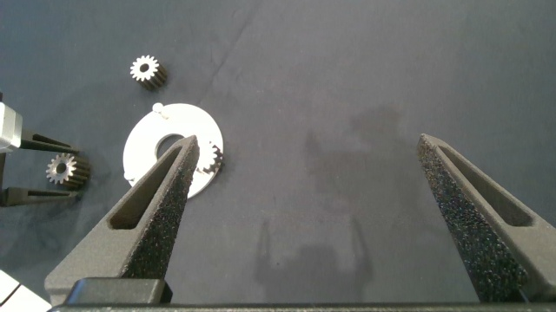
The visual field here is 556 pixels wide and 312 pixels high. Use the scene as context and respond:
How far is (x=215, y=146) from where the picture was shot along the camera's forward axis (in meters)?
0.377

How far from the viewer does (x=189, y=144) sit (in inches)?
4.43

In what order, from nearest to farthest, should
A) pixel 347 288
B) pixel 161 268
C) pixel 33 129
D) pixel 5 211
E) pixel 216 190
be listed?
pixel 161 268 < pixel 347 288 < pixel 216 190 < pixel 5 211 < pixel 33 129

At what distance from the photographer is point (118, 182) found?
0.387 m

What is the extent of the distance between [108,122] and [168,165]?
1.267ft

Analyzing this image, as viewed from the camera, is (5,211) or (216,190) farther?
(5,211)

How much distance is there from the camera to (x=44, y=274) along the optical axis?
1.189 ft

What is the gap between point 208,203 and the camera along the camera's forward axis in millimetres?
364

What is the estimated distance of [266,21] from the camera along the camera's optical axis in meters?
0.435

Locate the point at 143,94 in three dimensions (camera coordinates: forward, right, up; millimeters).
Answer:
(423, -208, 94)

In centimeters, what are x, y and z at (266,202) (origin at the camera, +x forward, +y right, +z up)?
(35.7, -2.0, -5.8)

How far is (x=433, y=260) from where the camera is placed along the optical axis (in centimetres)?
31.7

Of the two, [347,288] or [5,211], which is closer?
[347,288]

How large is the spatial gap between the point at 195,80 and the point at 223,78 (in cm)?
4.4

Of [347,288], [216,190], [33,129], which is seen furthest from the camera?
[33,129]

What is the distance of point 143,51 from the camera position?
0.446 m

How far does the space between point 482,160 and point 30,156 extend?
2.042 ft

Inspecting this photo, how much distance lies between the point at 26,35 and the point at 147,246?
0.620 metres

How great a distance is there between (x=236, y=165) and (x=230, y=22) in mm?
235

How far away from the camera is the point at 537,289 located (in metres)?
0.065

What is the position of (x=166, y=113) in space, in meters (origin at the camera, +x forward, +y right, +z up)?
(0.385, -0.158, 0.060)

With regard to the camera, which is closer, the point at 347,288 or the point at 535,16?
the point at 347,288

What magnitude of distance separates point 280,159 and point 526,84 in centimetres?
33.5
